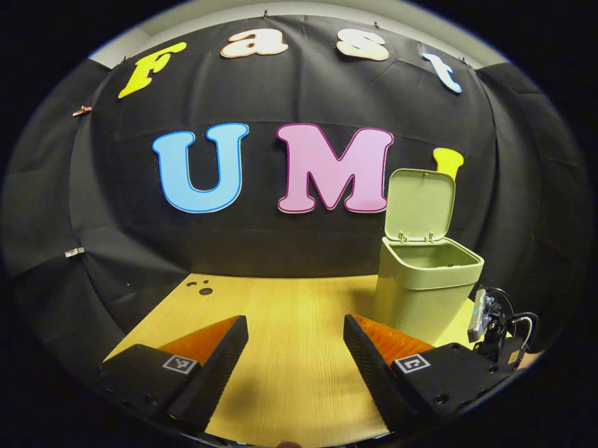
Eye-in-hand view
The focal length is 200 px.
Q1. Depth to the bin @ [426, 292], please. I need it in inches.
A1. Around 11.4 inches.

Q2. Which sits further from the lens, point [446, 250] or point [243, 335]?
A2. Point [446, 250].

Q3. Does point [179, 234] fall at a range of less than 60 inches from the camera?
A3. Yes.

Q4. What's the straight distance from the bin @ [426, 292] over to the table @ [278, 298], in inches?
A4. Around 18.8 inches.

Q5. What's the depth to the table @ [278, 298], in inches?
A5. Around 24.7 inches.

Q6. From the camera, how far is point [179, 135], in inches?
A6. Around 19.1 inches.

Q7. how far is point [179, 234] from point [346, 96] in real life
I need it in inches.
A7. Around 30.3 inches.

